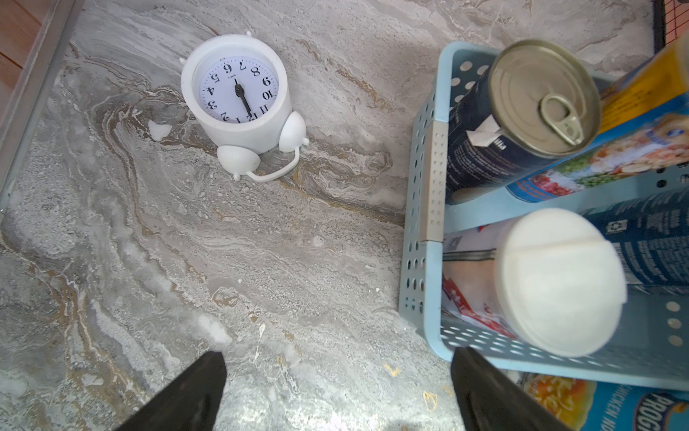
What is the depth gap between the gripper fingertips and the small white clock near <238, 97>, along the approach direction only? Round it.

Roughly 17 cm.

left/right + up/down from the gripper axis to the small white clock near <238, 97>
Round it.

The gripper should go 9 cm left and 8 cm up.

